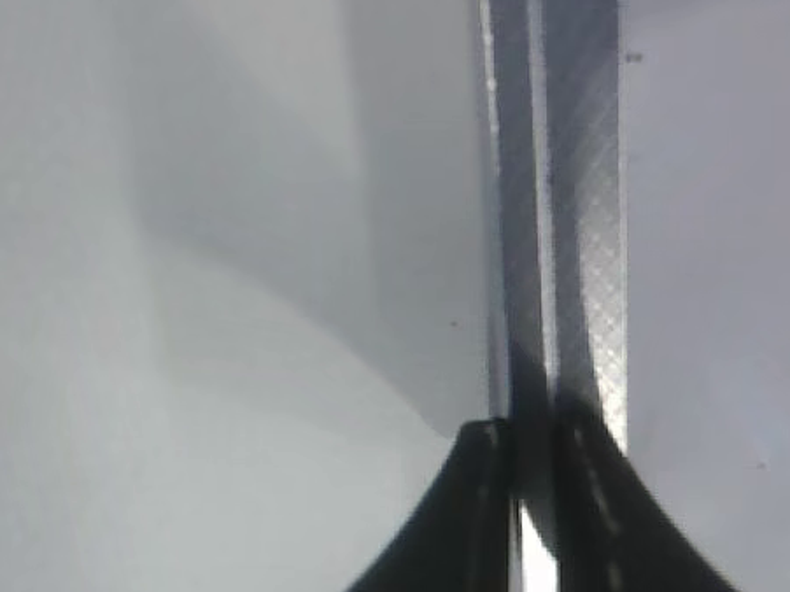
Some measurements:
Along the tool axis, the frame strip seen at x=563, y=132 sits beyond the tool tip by 0.024 metres.
